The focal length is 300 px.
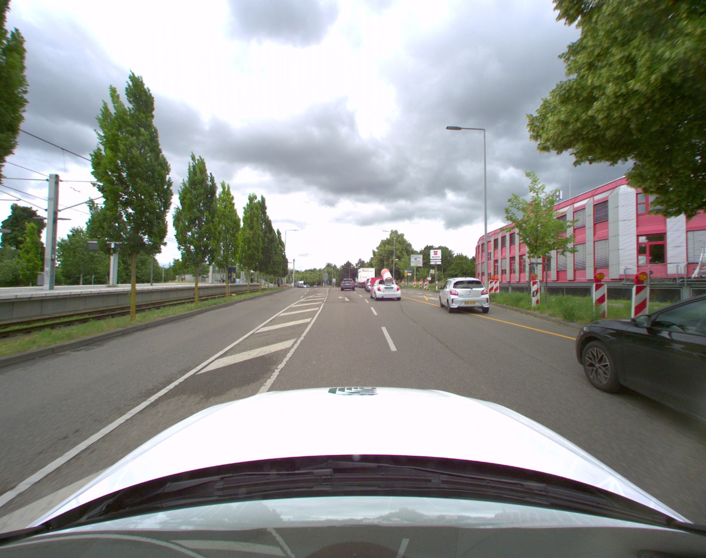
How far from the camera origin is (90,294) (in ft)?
50.1

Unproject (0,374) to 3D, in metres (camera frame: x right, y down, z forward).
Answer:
(-5.58, 1.50, 4.60)

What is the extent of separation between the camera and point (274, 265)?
1513 inches

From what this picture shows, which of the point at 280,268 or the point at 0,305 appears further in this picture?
the point at 280,268

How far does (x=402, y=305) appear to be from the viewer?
1569 centimetres

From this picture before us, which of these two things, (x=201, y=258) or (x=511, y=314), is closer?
(x=511, y=314)

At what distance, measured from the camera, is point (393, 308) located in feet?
46.3

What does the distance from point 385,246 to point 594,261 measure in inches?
1762

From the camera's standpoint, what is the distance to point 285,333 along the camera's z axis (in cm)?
794

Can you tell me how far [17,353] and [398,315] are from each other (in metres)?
10.1

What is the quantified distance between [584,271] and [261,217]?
100 ft

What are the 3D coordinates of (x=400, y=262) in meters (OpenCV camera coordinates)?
(8.26, -2.81, 52.08)

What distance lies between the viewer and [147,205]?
10.3 metres

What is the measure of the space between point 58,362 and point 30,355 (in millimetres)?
930

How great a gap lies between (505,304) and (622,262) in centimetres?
1271

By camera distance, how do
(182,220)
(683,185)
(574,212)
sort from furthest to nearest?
(574,212)
(182,220)
(683,185)

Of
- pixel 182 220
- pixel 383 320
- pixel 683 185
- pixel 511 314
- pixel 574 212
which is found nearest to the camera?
pixel 683 185

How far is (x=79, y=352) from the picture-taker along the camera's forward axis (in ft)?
19.8

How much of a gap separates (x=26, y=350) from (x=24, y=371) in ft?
4.07

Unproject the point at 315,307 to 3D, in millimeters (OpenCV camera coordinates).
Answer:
(-1916, 1396, 14614)

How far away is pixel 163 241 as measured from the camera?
430 inches

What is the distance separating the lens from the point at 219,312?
1279 centimetres
